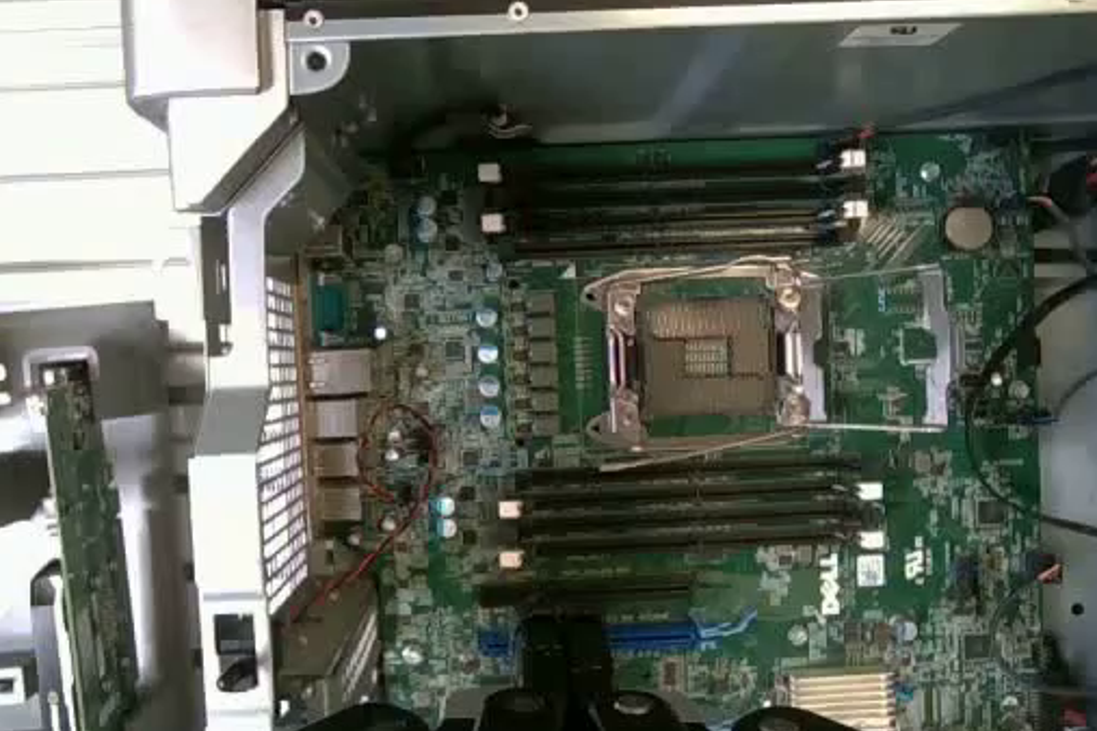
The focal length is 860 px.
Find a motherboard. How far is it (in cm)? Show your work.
Location: (643, 386)
Edges: (664, 143), (677, 690)
Size in pixels = √((677 - 664)² + (690 - 143)²) = 547 px
Real size ≈ 23.1 cm
Depth = focal length × real size / size in pixels = 860 × 23.1 / 547 = 36.3 cm
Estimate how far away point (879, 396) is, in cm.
35.8
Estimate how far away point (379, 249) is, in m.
0.356
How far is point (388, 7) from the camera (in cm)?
20.5
